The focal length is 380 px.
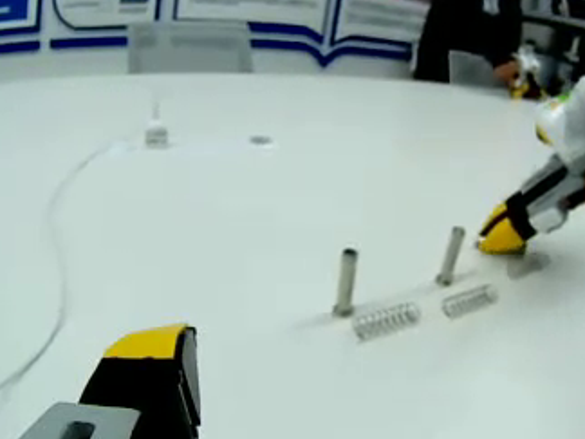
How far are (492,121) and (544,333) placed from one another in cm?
77.7

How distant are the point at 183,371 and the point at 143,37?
1.134 meters

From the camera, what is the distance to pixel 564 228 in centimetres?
40.8

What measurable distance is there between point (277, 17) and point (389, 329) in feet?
7.151

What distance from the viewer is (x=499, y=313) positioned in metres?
0.288

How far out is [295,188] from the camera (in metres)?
0.477

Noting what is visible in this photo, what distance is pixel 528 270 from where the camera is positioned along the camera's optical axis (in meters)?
0.338

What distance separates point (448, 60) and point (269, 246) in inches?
54.51

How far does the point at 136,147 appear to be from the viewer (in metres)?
0.544

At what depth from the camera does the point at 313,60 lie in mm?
2267

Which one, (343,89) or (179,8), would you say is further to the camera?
(179,8)

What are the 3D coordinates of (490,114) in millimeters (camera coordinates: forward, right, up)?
(940, 550, 289)

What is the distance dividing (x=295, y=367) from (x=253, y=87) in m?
0.821

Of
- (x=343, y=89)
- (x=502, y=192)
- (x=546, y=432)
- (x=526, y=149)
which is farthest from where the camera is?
(x=343, y=89)

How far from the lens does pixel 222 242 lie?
14.52 inches

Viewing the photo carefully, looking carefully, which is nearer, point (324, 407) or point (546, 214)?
point (324, 407)

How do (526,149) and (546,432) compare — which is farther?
(526,149)

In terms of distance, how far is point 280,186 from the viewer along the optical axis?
0.479 metres

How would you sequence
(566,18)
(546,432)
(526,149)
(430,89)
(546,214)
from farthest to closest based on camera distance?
(566,18), (430,89), (526,149), (546,214), (546,432)

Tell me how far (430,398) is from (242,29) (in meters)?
1.220

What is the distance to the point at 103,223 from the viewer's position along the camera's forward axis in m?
0.373

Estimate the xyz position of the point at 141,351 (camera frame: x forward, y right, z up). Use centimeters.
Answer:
(9.3, -4.2, -3.6)

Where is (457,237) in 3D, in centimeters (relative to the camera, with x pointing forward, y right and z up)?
(30.1, 13.7, -1.8)
